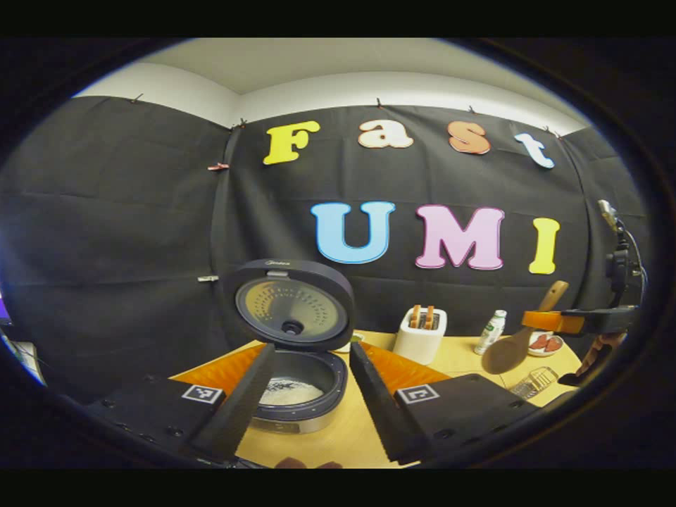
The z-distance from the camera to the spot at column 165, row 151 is 71.8 cm.
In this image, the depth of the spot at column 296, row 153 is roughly 93.1 cm.
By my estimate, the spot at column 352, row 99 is 90.0 cm from the camera.
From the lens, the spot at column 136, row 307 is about 66.2 cm away.
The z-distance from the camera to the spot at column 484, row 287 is 76.9 cm.
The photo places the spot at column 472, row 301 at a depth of 79.1 cm.
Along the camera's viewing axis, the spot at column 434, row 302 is 85.1 cm out.
